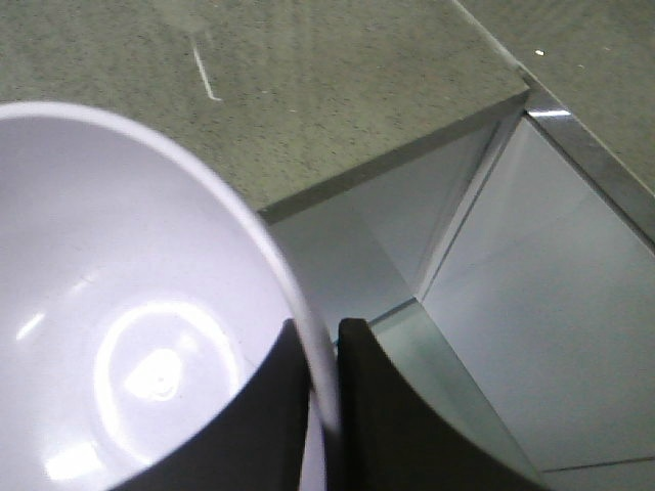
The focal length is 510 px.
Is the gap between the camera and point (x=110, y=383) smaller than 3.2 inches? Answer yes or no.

no

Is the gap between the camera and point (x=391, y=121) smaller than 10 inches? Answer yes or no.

no

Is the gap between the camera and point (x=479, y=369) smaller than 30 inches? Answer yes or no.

no

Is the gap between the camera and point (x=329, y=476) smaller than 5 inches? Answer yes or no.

yes

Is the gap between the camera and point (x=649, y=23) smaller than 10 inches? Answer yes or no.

no

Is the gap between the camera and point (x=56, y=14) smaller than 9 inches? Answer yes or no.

no

